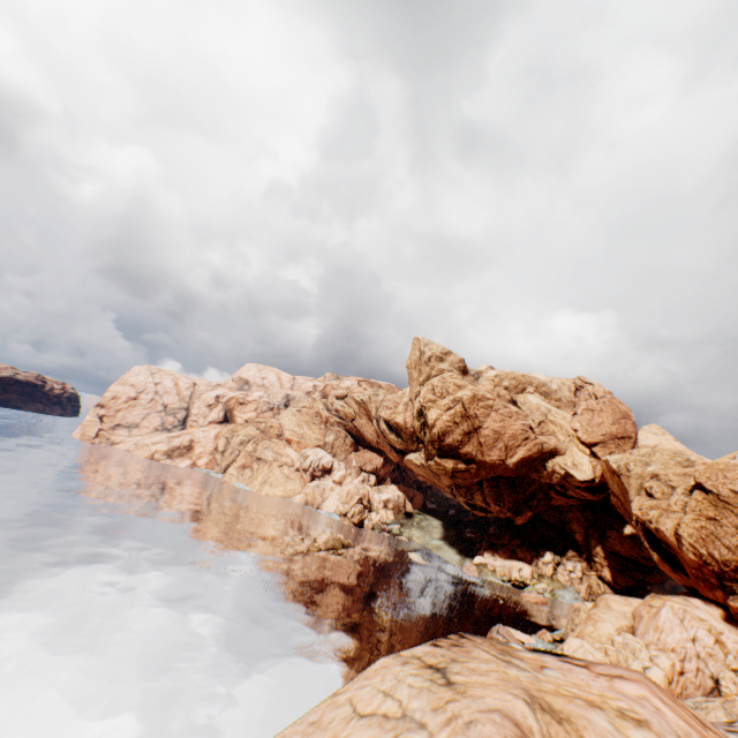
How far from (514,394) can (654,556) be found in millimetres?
35714

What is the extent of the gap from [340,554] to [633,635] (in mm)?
40447

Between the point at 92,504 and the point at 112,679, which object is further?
the point at 92,504

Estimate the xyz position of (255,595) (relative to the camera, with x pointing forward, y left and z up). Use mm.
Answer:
(41625, 12813, -25560)

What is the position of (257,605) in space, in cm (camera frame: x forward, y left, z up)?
(3950, 1191, -2537)

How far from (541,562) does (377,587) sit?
38.0 m

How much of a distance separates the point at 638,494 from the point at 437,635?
109 feet

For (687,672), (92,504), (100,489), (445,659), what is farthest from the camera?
(100,489)

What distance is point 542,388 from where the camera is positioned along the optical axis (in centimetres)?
7688

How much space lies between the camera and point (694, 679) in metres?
34.3

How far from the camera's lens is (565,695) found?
6.59 m

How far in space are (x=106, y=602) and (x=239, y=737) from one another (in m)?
19.2

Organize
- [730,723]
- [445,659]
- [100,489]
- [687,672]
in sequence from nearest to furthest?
[445,659] < [730,723] < [687,672] < [100,489]

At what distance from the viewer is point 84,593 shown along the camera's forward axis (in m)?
34.4

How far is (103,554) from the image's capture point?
42.9 metres

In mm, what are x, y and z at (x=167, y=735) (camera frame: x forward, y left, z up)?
(22188, 12099, -22014)

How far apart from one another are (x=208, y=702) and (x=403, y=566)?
4349 cm

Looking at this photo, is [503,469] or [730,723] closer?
[730,723]

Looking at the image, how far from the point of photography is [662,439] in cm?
7831

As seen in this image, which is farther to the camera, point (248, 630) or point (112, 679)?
point (248, 630)

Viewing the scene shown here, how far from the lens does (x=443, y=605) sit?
168 ft

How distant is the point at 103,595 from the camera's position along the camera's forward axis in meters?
34.8

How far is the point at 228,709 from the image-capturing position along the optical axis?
82.4 ft
